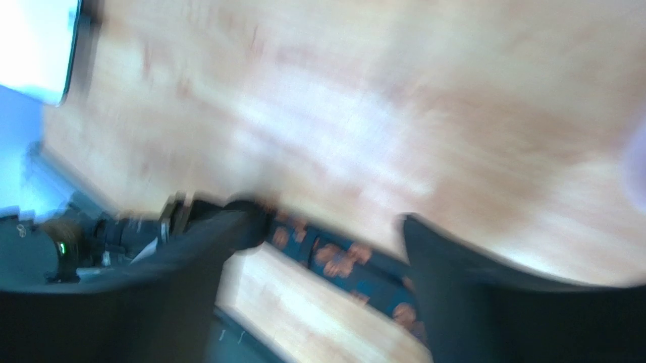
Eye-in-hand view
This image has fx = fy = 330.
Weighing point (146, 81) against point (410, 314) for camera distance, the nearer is point (410, 314).
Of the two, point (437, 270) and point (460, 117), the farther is point (460, 117).
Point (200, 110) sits 43.9 cm from the camera.
